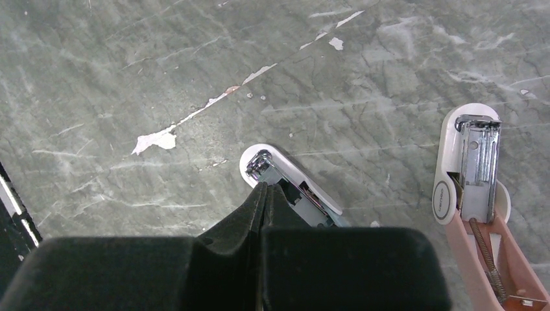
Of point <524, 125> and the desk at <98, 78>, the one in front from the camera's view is point <524, 125>.
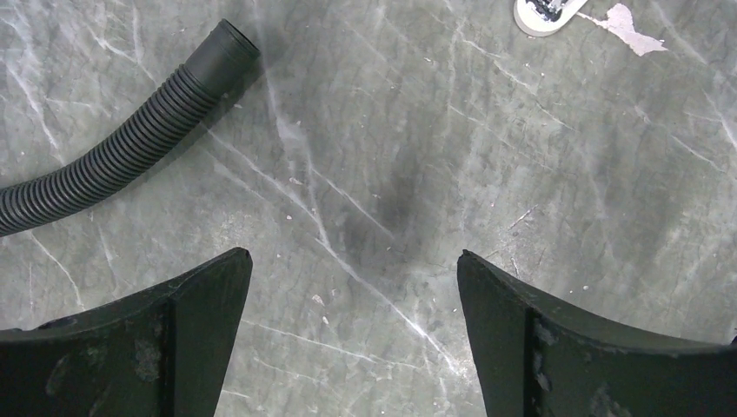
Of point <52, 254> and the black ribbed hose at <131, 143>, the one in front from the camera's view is the black ribbed hose at <131, 143>.
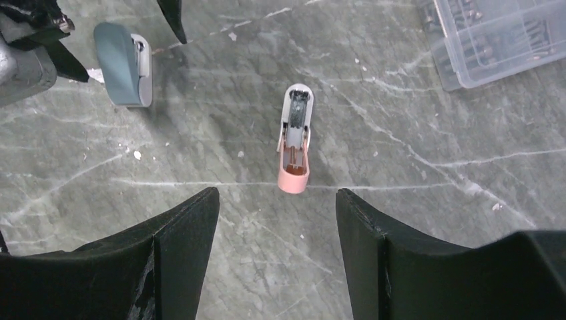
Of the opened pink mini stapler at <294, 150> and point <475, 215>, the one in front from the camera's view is the opened pink mini stapler at <294, 150>.
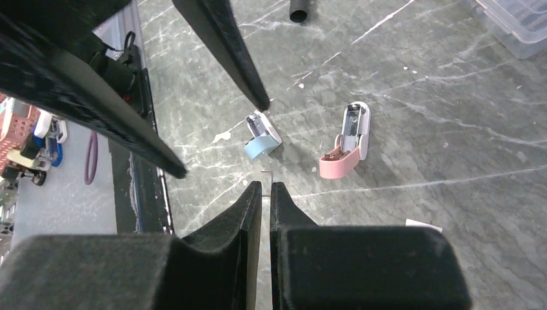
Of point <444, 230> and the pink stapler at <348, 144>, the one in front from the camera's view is point <444, 230>.
